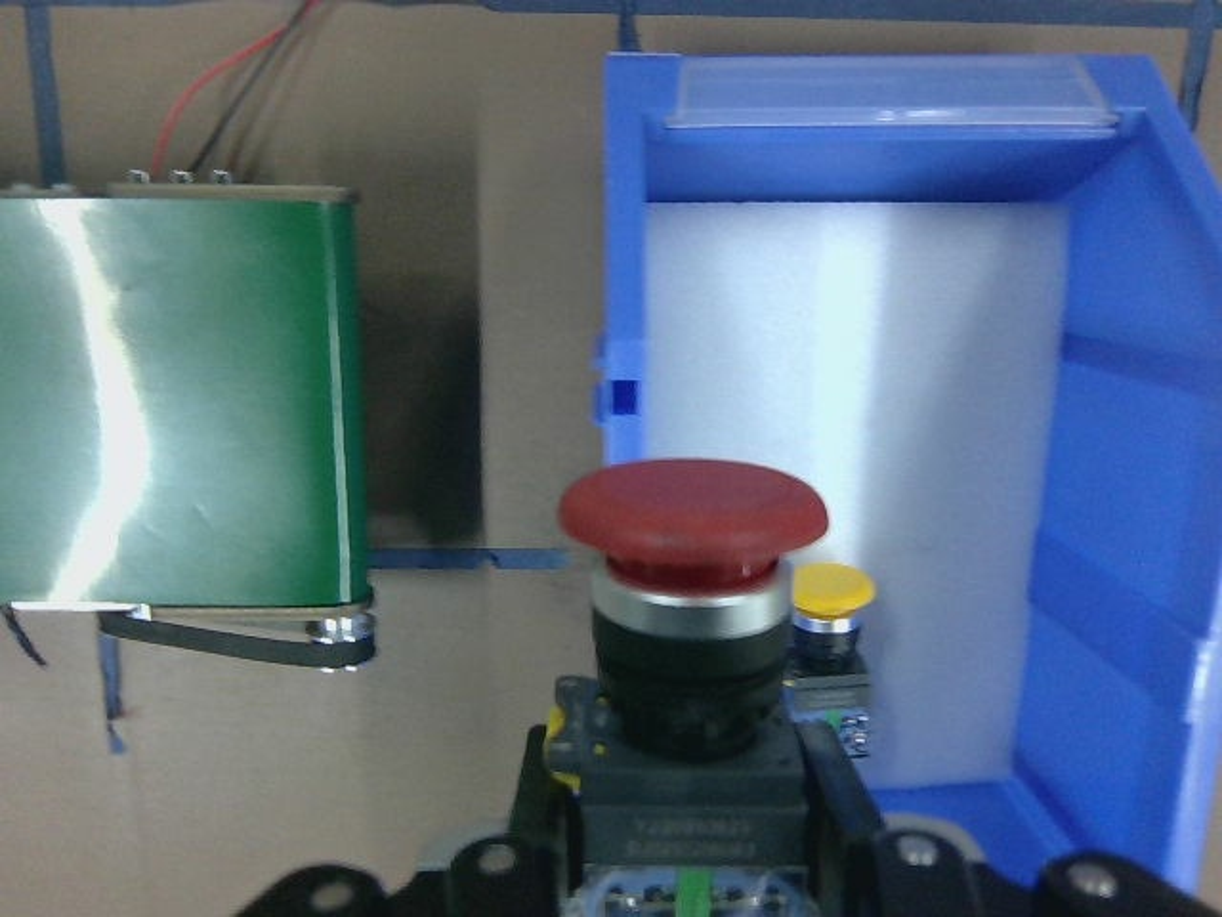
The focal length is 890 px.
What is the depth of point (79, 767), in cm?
43.4
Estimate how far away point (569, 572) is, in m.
0.41
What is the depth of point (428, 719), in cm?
43.2
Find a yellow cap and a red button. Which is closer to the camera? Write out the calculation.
Yellow cap: pixel (829, 591), depth ≈ 36.3 cm
Red button: pixel (676, 524), depth ≈ 12.9 cm
Compare the depths: 12.9 < 36.3
Closer: red button
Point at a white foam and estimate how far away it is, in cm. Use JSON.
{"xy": [863, 348], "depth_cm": 36.3}
